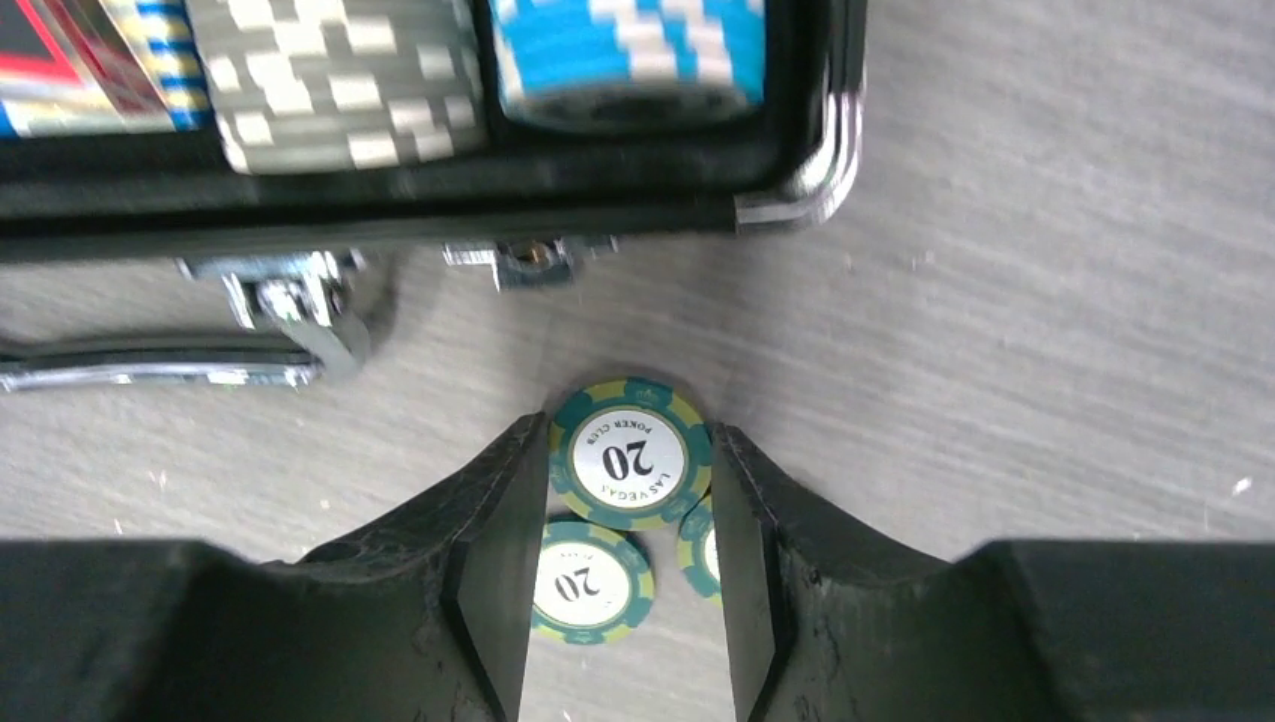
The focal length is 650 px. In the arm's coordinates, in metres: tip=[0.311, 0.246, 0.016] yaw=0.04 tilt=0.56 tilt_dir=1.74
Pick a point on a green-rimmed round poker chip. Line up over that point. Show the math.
Green-rimmed round poker chip: at (630, 450)
Where the gripper would land: (628, 434)
Offset right in the picture ≈ 0.001 m
Offset up in the picture ≈ -0.004 m
Picture right, in the arm's axes = (cos(yaw), sin(yaw)) = (cos(0.04), sin(0.04)) = (0.999, 0.040)
Picture up, in the arm's axes = (-sin(yaw), cos(yaw)) = (-0.040, 0.999)
Move = offset right × picture right + offset up × picture up = 0.001 × (0.999, 0.040) + (-0.004) × (-0.040, 0.999) = (0.001, -0.004) m
Goal = tip + move = (0.311, 0.246) + (0.001, -0.004) = (0.312, 0.242) m
Distance to move = √(0.001² + (-0.004)²) = 0.004 m
Lined up before the move (within 0.02 m)? 0.004 < 0.02, so yes
